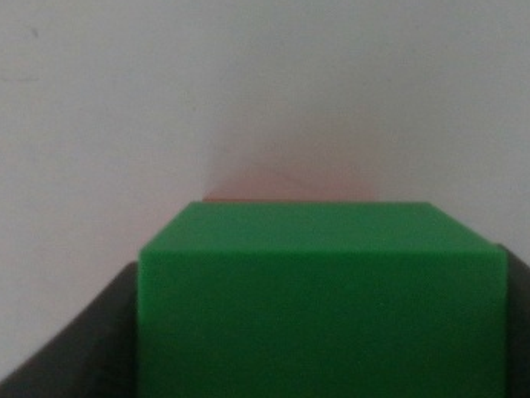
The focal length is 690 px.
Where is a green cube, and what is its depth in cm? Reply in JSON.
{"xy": [322, 305], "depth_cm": 10.6}
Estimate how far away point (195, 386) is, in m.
0.104
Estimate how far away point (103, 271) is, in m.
0.188
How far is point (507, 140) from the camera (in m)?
0.194
